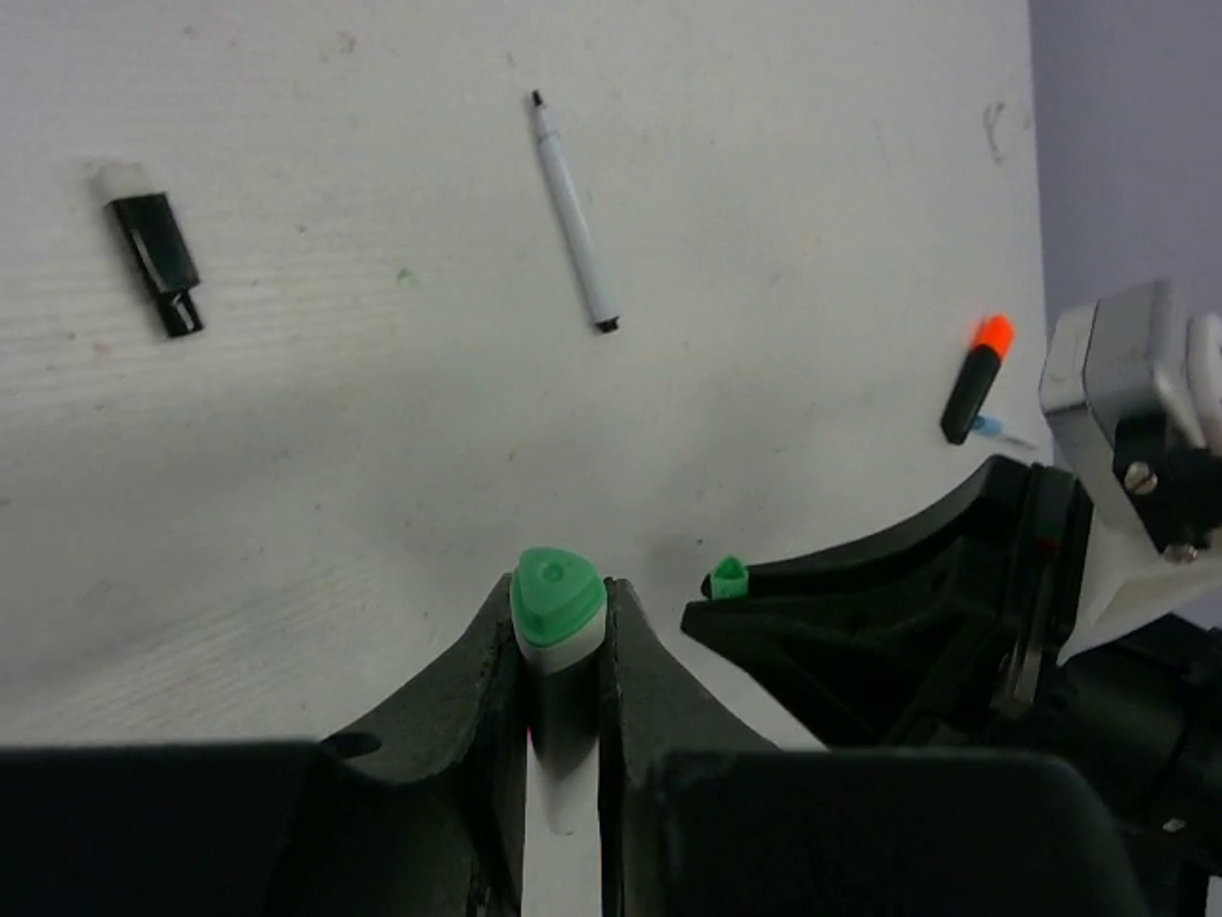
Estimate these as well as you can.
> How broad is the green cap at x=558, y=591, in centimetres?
1.3 centimeters.
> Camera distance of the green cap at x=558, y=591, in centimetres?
9.6 centimeters.
